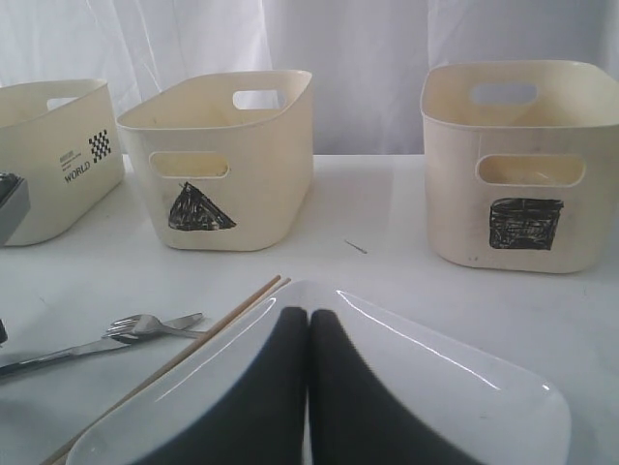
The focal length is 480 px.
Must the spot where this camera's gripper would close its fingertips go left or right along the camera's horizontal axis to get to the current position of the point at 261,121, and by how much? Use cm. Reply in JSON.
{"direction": "left", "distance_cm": 4.2}

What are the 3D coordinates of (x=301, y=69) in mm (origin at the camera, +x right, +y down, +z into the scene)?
(-10, -229, 730)

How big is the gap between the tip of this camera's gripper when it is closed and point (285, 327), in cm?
1.8

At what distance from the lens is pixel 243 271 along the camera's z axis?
505 mm

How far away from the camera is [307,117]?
1.886ft

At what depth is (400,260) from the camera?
49.2 cm

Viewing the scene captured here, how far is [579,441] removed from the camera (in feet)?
0.98

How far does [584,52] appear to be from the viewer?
621 millimetres

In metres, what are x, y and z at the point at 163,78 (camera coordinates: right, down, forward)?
(-0.238, -0.231, 0.791)

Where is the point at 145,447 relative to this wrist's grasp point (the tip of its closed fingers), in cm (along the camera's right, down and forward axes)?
(-10.5, 11.6, 19.4)

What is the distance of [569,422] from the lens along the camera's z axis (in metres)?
0.29

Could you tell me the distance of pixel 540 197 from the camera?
39.2 centimetres

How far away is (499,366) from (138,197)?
0.56 m

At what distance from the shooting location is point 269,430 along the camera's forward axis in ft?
0.22

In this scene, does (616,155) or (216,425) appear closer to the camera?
(216,425)

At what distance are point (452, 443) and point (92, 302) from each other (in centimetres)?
36.2

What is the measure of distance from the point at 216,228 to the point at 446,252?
24.2 centimetres

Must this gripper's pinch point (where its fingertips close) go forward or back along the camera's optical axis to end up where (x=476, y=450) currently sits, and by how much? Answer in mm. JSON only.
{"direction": "forward", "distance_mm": 177}

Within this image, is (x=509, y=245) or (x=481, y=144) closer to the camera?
(x=481, y=144)

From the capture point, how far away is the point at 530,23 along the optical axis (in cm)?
61.9

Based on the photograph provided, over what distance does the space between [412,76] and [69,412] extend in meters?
0.59

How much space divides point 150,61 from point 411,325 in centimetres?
63.5

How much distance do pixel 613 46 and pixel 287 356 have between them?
69.3 centimetres

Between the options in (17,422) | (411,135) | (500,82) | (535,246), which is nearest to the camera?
(17,422)

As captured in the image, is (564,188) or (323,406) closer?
(323,406)

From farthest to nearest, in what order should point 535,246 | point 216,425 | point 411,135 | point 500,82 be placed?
point 411,135
point 500,82
point 535,246
point 216,425

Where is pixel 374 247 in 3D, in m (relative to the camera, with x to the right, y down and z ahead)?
(0.073, 0.031, 0.520)
